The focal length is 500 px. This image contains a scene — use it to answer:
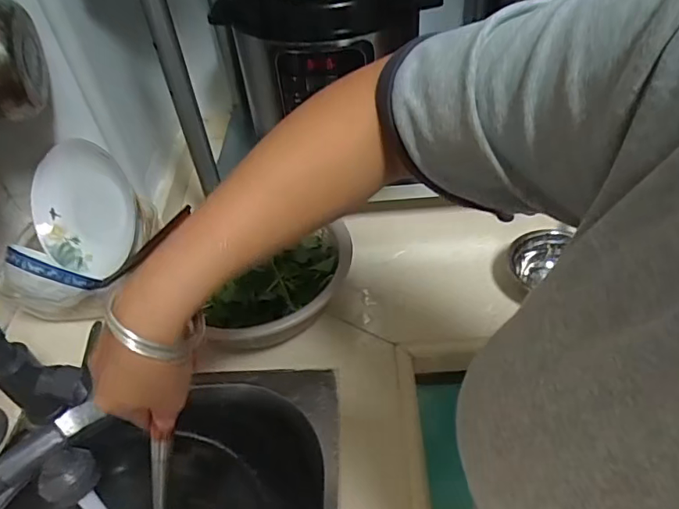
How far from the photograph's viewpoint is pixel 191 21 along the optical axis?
0.903m

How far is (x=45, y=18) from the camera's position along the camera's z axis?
650mm

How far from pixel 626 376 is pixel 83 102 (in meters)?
0.776

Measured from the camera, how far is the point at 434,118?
0.933 feet

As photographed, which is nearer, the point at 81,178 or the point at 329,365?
the point at 329,365

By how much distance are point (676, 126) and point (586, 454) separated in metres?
0.134

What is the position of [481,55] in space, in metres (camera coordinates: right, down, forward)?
(0.075, -0.105, 0.265)

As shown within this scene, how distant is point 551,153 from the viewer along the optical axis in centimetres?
24.0

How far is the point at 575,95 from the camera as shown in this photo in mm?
220

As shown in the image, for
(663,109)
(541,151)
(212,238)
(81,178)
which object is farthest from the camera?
(81,178)

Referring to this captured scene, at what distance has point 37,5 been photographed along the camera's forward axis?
0.639 metres

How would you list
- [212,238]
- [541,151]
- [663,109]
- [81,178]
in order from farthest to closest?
[81,178] > [212,238] > [541,151] > [663,109]

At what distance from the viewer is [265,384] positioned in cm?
63.9

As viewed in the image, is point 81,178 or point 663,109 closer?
point 663,109

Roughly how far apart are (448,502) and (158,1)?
3.681 feet

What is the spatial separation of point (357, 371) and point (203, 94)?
0.715 m

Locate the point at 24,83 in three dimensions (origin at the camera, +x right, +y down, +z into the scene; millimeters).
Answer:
(-371, -202, 591)

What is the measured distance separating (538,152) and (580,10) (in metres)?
0.064

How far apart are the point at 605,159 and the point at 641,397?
0.099 metres

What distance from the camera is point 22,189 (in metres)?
0.846

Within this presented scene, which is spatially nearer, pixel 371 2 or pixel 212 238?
pixel 212 238

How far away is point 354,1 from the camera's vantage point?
2.178ft

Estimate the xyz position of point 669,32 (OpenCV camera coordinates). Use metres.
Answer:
(0.122, -0.082, 0.185)
